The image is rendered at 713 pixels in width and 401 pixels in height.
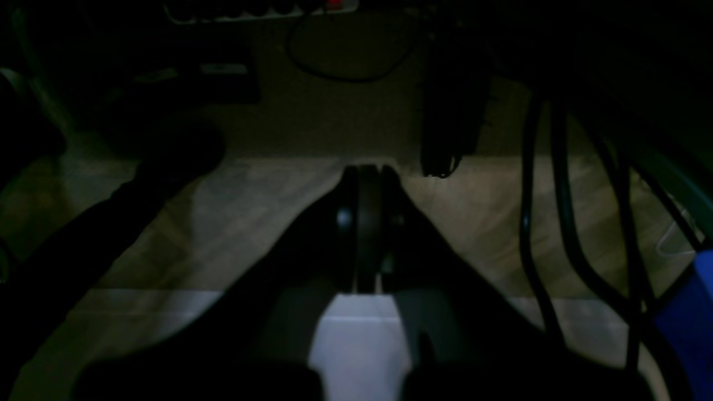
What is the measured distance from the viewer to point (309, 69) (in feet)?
2.041

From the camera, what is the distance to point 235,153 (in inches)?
29.67

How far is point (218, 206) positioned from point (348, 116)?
1.538 feet

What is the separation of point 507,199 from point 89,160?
111.2cm

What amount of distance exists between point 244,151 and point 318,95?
9.63 inches

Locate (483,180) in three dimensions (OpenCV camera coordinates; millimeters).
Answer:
(307, -60, 771)

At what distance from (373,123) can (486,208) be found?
15.48 inches

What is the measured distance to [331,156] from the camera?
0.747 meters

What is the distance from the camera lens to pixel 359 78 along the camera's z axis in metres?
0.629

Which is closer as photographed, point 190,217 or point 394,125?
point 394,125

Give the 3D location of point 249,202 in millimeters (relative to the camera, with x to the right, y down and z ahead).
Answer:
(-317, -4, 848)

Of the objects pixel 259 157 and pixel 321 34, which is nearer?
pixel 321 34

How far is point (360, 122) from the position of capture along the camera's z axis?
2.263 ft

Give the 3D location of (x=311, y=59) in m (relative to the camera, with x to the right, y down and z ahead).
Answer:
(-0.103, -0.292, 0.612)

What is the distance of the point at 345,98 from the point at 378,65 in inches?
3.82

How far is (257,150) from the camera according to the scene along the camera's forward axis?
746mm

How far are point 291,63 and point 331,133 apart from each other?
0.168 m

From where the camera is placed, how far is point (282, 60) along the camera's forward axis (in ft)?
2.013

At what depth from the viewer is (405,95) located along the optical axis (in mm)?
645

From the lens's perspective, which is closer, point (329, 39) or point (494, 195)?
point (329, 39)

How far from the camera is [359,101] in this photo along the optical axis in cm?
65.9
